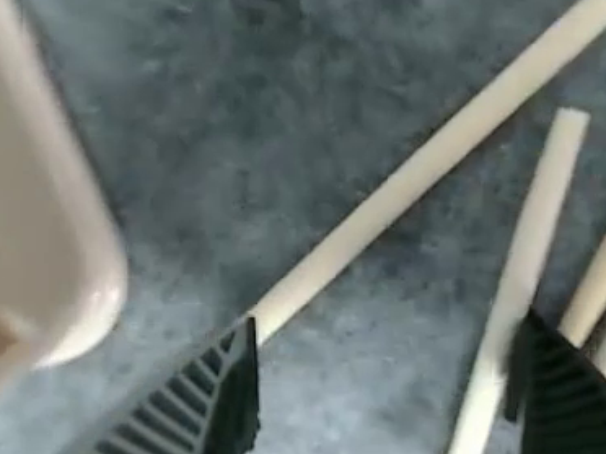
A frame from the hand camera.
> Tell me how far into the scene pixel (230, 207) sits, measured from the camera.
0.131 m.
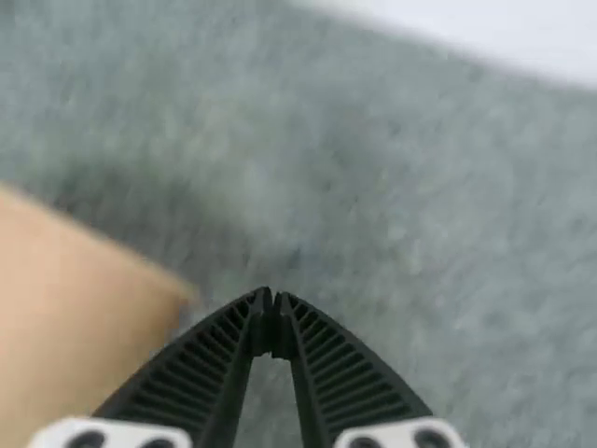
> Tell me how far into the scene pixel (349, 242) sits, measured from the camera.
0.188 m.
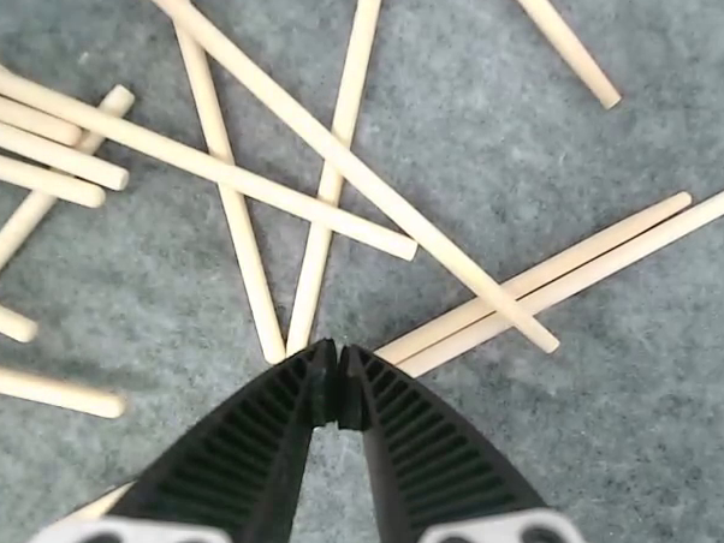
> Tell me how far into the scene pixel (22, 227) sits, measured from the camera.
0.140 m.
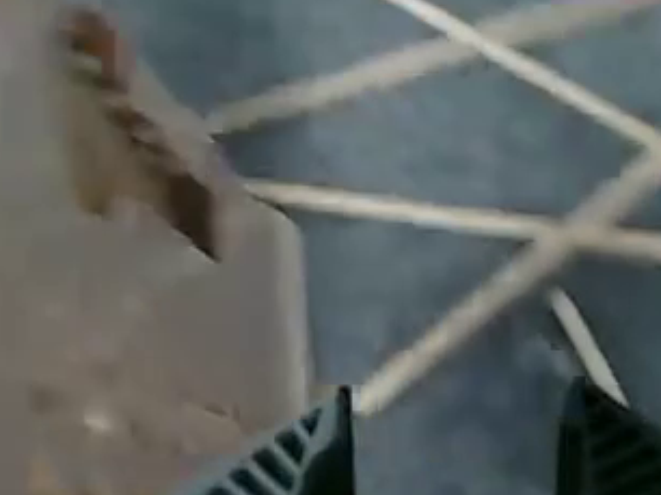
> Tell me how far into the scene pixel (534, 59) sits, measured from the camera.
0.294 m.
